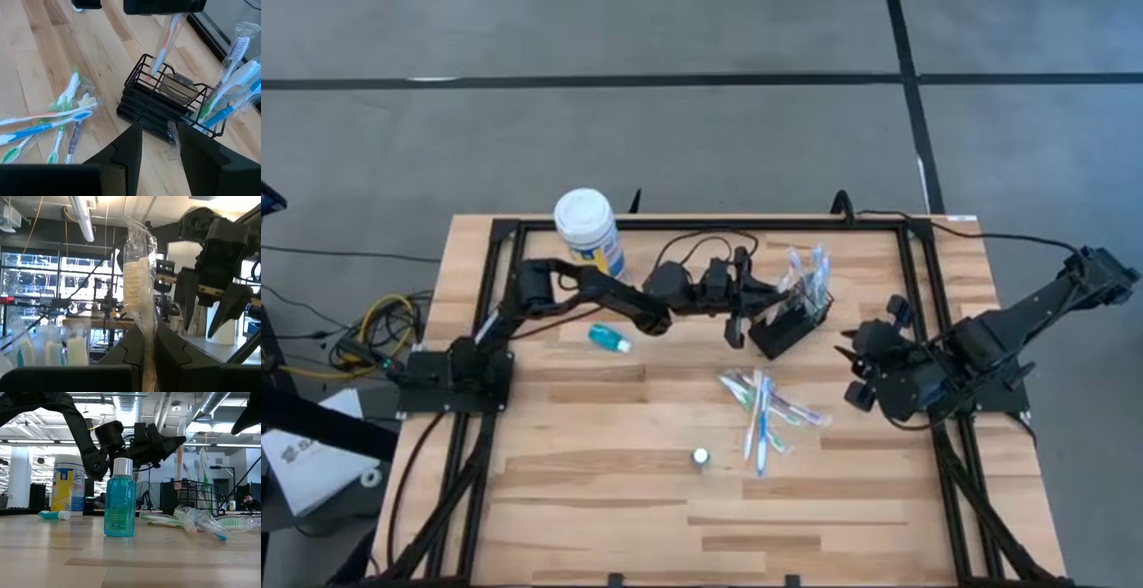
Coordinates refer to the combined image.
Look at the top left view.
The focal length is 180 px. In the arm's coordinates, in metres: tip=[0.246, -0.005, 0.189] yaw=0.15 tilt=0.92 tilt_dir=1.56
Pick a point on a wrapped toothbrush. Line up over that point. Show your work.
Wrapped toothbrush: pixel (163, 40)
Spot straight below the gripper: (122, 175)
Gap right in the picture ≈ 0.021 m
Gap up in the picture ≈ 0.123 m
Picture right, in the arm's axes = (cos(yaw), sin(yaw)) = (cos(0.15), sin(0.15)) = (0.989, 0.149)
Picture up, in the arm's axes = (-sin(yaw), cos(yaw)) = (-0.149, 0.989)
Move = gap right × picture right + gap up × picture up = 0.021 × (0.989, 0.149) + 0.123 × (-0.149, 0.989) = (0.002, 0.125) m
New position = tip + move = (0.246, -0.005) + (0.002, 0.125) = (0.248, 0.120) m
Length of the move = √(0.002² + 0.125²) = 0.125 m
Lined up to begin with (within 0.02 m)? 0.125 ≥ 0.02, so no
